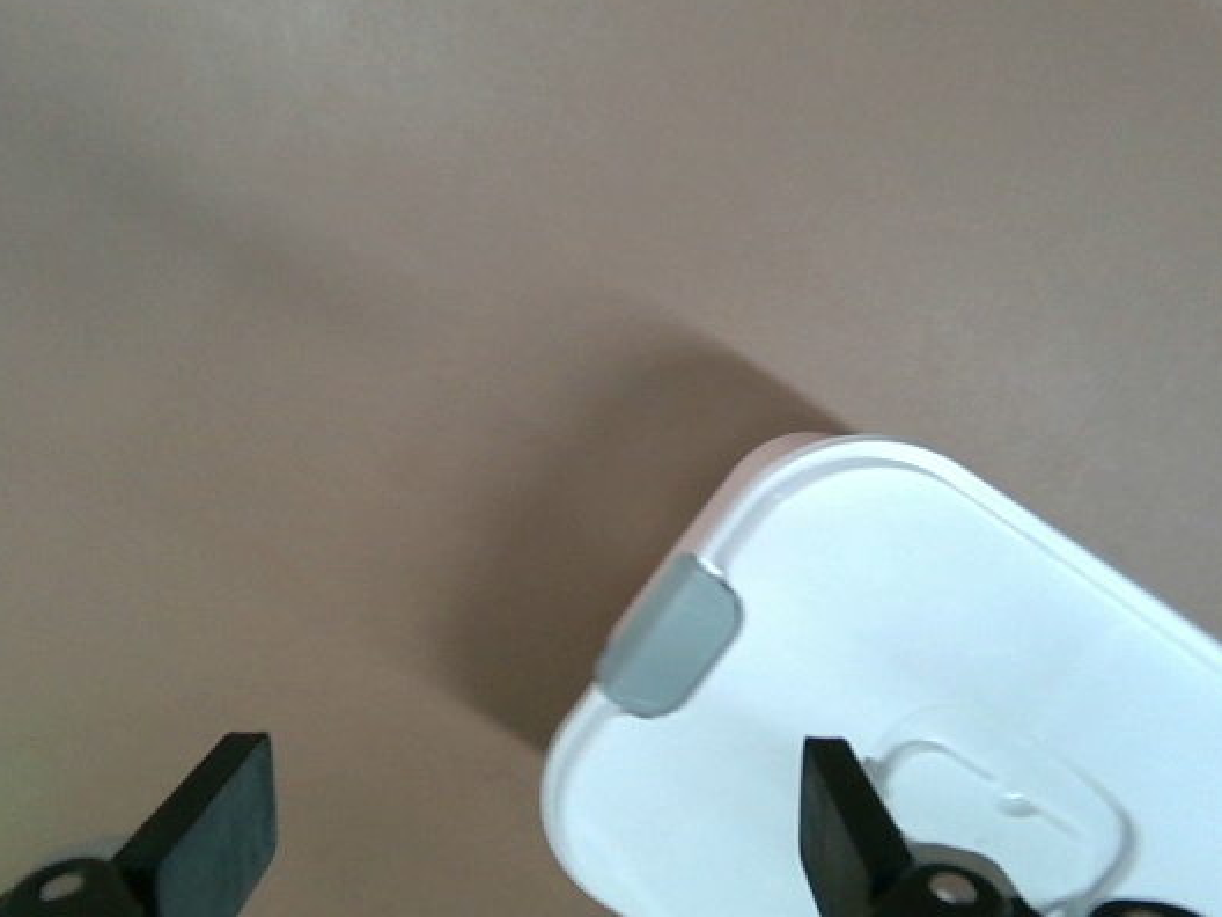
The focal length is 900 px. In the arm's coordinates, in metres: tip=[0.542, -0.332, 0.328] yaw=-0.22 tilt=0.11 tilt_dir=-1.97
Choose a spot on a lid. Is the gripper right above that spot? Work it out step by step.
Lid: at (1040, 723)
Where the gripper would land: (586, 440)
Error right in the image ≈ 0.185 m
Error up in the image ≈ -0.090 m
Image right, in the arm's axes = (cos(yaw), sin(yaw)) = (cos(-0.22), sin(-0.22)) = (0.976, -0.218)
Image up, in the arm's axes = (-sin(yaw), cos(yaw)) = (0.218, 0.976)
Move = error right · image right + error up · image up = 0.185 · (0.976, -0.218) + (-0.090) · (0.218, 0.976) = (0.161, -0.128) m
New position = tip + move = (0.542, -0.332) + (0.161, -0.128) = (0.703, -0.460) m
Distance to move = √(0.161² + (-0.128)²) = 0.206 m
Lined up (within 0.02 m)? 0.206 ≥ 0.02, so no
